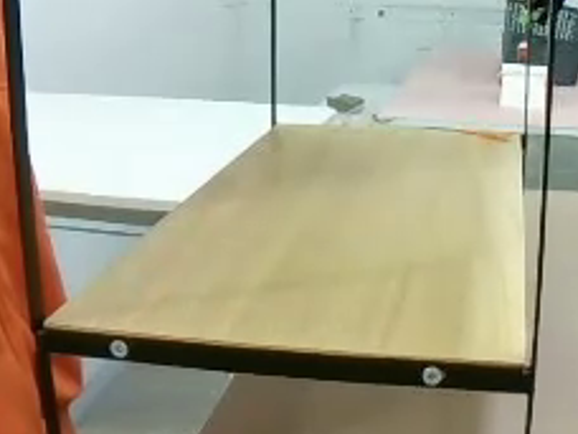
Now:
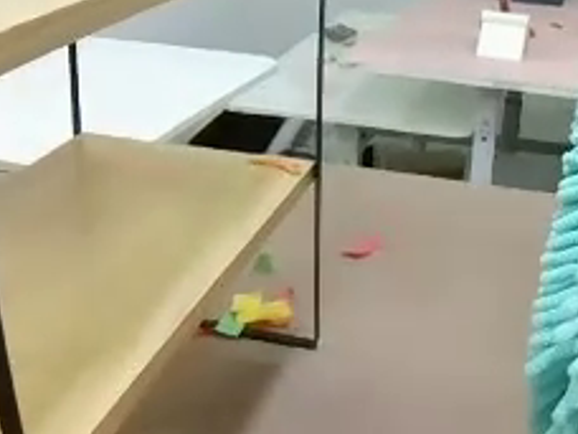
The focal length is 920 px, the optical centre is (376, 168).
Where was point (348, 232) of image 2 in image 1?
hidden
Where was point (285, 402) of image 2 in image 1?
hidden
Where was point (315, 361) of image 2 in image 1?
hidden
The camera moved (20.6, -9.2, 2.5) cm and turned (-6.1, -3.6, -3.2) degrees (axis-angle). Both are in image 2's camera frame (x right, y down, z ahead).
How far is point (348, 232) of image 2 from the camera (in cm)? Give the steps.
Match in image 1: hidden, so can't triangulate
Depth by eye ≈ 93.6 cm
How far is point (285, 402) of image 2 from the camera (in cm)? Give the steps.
Match in image 1: hidden, so can't triangulate
Depth by eye ≈ 66.3 cm
